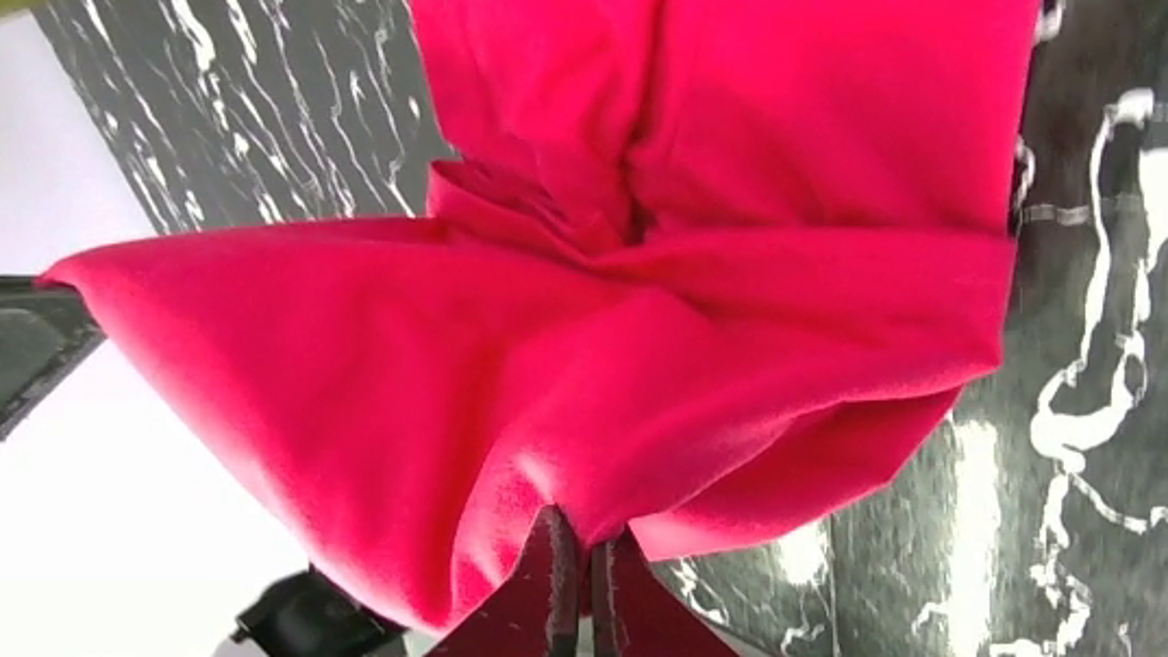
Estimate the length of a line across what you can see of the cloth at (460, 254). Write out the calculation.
Physical span ≈ 23.5 cm
Opposite edges: (88, 254), (1012, 254)
Span in pixels = 1012 - 88 = 924 px
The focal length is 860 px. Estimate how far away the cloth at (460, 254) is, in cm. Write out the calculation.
Depth = focal length * physical span / span in pixels = 860 * 23.5 / 924 = 21.9 cm
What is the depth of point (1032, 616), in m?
0.285
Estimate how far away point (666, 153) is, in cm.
23.7
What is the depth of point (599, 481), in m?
0.145
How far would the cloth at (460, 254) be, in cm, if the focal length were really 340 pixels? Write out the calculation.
Depth = focal length * physical span / span in pixels = 340 * 23.5 / 924 = 8.6 cm
